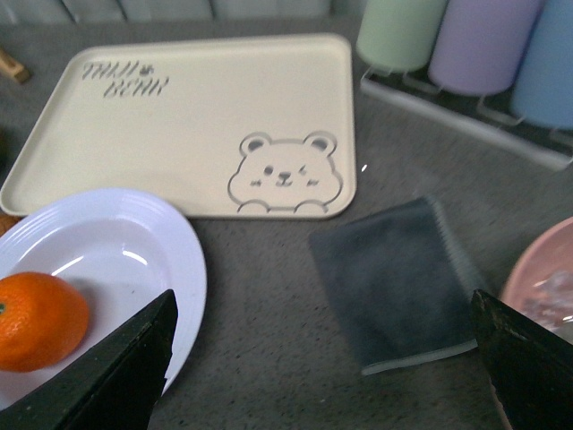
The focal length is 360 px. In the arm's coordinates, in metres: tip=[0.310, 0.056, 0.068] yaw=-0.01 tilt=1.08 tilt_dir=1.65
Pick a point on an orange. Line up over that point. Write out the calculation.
Orange: pixel (45, 313)
Spot straight below the gripper: (334, 386)
Error right in the picture ≈ -0.205 m
Error up in the picture ≈ 0.040 m
Picture right, in the arm's axes = (cos(yaw), sin(yaw)) = (cos(-0.01), sin(-0.01)) = (1.000, -0.010)
Picture up, in the arm's axes = (-sin(yaw), cos(yaw)) = (0.010, 1.000)
Move = error right × picture right + error up × picture up = -0.205 × (1.000, -0.010) + 0.040 × (0.010, 1.000) = (-0.205, 0.042) m
New position = tip + move = (0.310, 0.056) + (-0.205, 0.042) = (0.105, 0.098) m
Length of the move = √((-0.205)² + 0.042²) = 0.209 m
Lined up before the move (within 0.02 m)? 0.209 ≥ 0.02, so no
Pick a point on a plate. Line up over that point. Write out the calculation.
Plate: pixel (226, 127)
Spot straight below the gripper: (334, 386)
Error right in the picture ≈ -0.109 m
Error up in the picture ≈ 0.268 m
Picture right, in the arm's axes = (cos(yaw), sin(yaw)) = (cos(-0.01), sin(-0.01)) = (1.000, -0.010)
Picture up, in the arm's axes = (-sin(yaw), cos(yaw)) = (0.010, 1.000)
Move = error right × picture right + error up × picture up = -0.109 × (1.000, -0.010) + 0.268 × (0.010, 1.000) = (-0.106, 0.269) m
New position = tip + move = (0.310, 0.056) + (-0.106, 0.269) = (0.204, 0.325) m
Length of the move = √((-0.106)² + 0.269²) = 0.289 m
Lined up before the move (within 0.02 m)? 0.289 ≥ 0.02, so no
